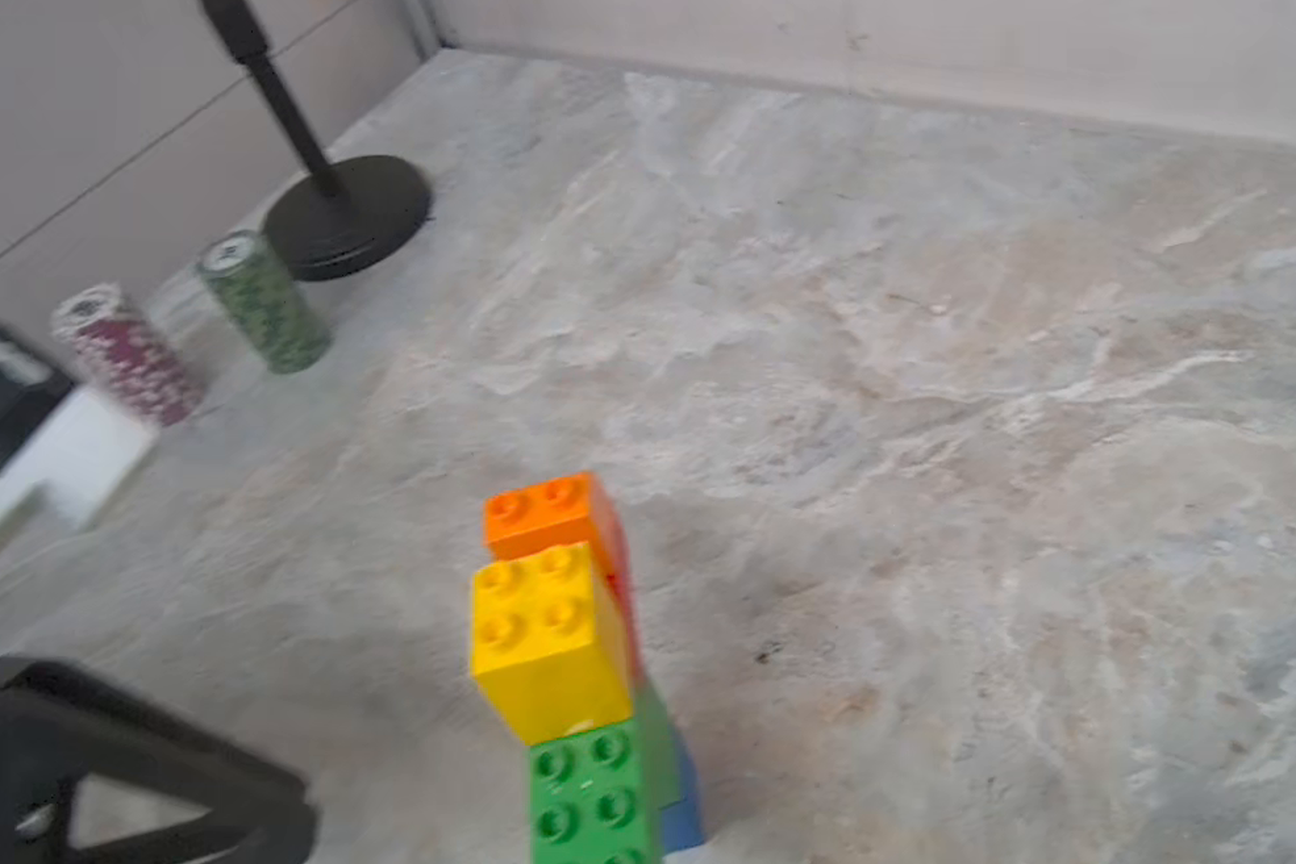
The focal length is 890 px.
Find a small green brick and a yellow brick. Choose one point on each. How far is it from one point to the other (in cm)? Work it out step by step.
Small green brick: pixel (591, 802), depth ≈ 24.1 cm
Yellow brick: pixel (546, 622), depth ≈ 22.7 cm
Offset in the image plane ≈ 4.8 cm
Depth offset = 24.1 - 22.7 = 1.4 cm
Straight-line distance = sqrt(offset in the image plane^2 + depth offset^2) = sqrt(4.8^2 + 1.4^2) = 5.0 cm
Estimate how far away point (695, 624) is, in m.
0.390
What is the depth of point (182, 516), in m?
0.483
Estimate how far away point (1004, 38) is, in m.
0.568
